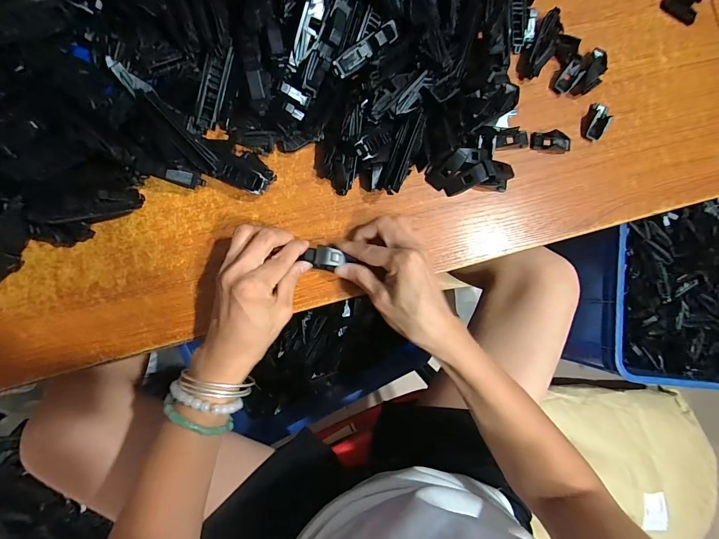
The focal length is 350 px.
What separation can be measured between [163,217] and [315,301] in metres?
0.160

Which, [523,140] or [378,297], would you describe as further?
[523,140]

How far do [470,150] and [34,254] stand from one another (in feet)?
1.351

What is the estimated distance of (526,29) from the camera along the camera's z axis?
365 millimetres

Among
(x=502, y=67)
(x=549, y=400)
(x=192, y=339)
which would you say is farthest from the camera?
(x=549, y=400)

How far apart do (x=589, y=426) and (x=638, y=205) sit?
0.742 metres

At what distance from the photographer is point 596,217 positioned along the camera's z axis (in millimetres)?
381

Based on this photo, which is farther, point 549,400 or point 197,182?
point 549,400

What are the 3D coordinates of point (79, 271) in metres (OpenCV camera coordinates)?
(-0.248, 0.002, 0.313)

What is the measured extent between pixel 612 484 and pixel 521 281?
81.3 centimetres

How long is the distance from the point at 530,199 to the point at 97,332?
438mm

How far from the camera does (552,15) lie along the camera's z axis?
370mm

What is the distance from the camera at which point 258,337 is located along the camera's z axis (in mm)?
278

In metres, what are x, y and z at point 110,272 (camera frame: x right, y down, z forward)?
(-0.223, 0.003, 0.315)

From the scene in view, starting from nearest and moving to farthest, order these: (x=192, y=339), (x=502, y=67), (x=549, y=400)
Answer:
1. (x=192, y=339)
2. (x=502, y=67)
3. (x=549, y=400)

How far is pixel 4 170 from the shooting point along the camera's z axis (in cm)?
27.5

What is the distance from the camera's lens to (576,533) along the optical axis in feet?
0.908

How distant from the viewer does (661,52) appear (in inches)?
15.59

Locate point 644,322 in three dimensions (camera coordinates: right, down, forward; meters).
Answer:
(0.605, 0.113, 0.747)

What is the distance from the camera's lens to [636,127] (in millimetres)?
393

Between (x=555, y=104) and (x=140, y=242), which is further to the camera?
(x=555, y=104)

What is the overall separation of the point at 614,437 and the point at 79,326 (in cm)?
111.4

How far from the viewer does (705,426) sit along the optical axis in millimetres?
1165
